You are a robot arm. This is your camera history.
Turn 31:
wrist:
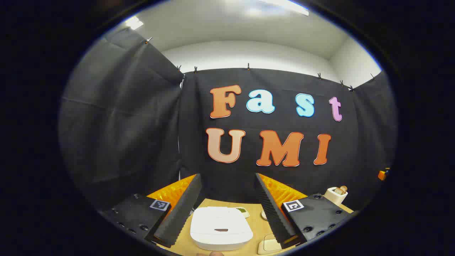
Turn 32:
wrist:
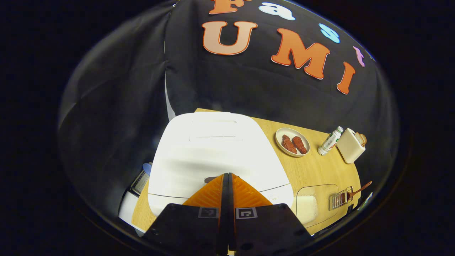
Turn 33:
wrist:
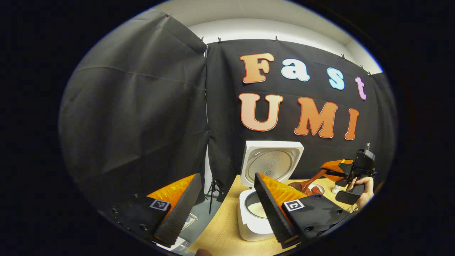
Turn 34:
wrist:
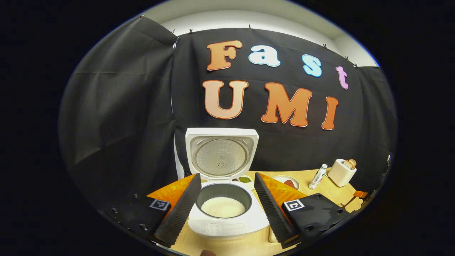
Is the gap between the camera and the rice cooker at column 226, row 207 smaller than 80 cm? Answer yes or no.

yes

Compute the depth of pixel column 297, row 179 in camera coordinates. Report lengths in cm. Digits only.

61.2

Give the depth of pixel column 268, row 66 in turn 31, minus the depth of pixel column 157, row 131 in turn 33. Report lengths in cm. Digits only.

40.1

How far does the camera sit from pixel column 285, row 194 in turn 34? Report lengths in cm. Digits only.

8.4

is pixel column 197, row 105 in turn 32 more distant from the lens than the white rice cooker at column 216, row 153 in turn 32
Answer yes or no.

yes

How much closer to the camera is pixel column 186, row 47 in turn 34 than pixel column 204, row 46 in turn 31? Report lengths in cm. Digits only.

30.8

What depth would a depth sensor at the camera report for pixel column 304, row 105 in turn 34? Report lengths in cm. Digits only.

63.7

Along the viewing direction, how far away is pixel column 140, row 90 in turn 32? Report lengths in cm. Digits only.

49.6

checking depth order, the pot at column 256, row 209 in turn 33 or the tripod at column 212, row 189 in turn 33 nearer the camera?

pot

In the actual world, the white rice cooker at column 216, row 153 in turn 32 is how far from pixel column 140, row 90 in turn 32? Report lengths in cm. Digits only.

65.8

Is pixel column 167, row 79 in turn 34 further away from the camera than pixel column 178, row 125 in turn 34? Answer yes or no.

no

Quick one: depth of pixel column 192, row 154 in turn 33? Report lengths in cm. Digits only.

80.1

